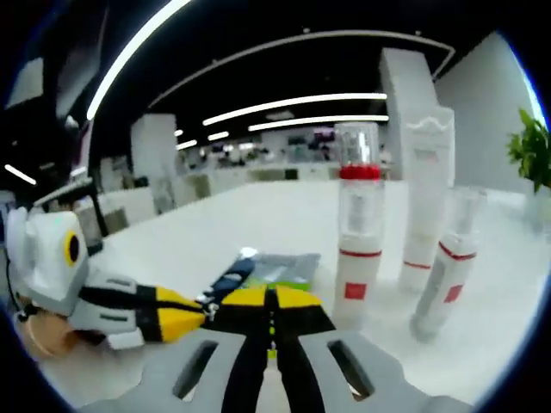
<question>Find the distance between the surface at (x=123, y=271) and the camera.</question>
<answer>Approximately 8.9 in</answer>
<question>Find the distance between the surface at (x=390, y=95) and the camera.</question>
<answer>Approximately 78.9 in</answer>
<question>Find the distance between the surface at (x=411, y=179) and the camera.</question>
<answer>Approximately 5.0 in</answer>
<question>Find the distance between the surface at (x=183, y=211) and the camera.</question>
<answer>Approximately 23.8 in</answer>
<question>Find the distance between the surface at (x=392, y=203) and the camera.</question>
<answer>Approximately 18.3 in</answer>
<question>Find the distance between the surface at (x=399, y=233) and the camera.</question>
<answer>Approximately 11.2 in</answer>
